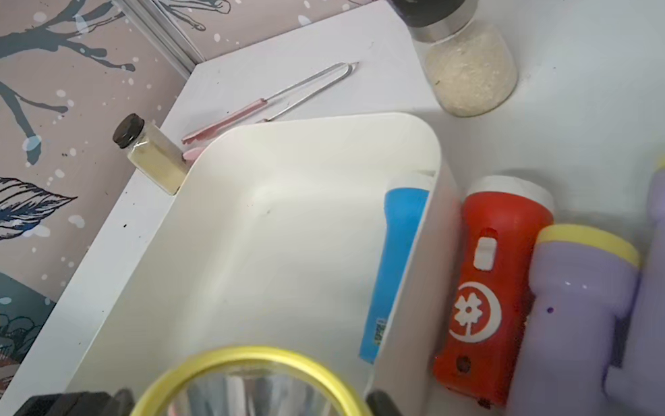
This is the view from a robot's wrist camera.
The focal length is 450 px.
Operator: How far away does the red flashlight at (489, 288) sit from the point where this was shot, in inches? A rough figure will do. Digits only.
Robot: 11
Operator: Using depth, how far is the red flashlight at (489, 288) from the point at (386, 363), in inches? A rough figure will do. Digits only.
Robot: 3
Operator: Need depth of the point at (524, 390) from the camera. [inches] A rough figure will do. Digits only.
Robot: 10
